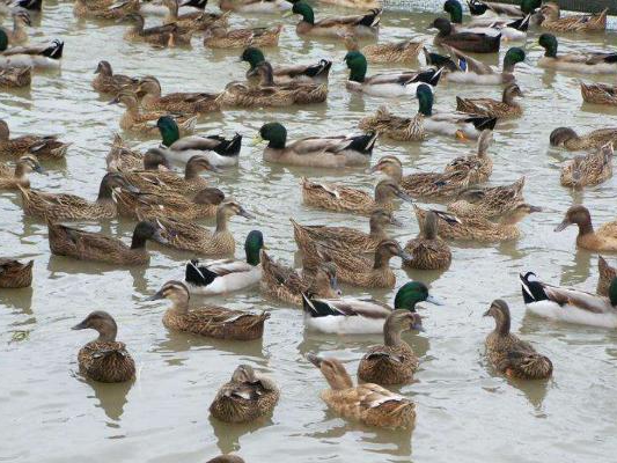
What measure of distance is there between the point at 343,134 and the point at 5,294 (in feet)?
16.6

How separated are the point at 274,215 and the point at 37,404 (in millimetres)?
4450

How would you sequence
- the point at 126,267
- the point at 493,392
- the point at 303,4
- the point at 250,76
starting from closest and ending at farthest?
the point at 493,392
the point at 126,267
the point at 250,76
the point at 303,4

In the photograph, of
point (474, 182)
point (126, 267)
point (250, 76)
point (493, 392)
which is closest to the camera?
point (493, 392)

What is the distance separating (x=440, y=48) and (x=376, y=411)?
11.8 metres

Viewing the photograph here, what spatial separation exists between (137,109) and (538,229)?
5.08 metres

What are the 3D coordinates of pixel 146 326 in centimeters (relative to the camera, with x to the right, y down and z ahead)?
(-118, 69, 1028)

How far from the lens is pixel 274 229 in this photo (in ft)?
40.9

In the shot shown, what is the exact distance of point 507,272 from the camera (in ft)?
38.3

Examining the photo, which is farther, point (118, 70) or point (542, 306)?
point (118, 70)

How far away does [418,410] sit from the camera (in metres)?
8.92

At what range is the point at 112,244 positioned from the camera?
1156 cm

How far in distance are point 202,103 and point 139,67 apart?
230 cm

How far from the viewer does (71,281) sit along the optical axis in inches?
440

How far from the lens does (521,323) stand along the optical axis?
10.6 m

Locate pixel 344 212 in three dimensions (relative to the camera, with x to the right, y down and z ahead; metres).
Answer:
(0.33, -0.18, 13.02)

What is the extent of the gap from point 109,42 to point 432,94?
536cm

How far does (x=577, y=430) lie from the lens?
28.6ft

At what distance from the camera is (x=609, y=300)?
10.6m

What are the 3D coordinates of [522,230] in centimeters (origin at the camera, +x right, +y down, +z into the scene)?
(193, -1, 1271)

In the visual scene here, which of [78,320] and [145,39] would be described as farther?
[145,39]

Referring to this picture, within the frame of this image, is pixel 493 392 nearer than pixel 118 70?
Yes

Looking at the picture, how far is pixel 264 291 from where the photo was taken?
36.1 feet
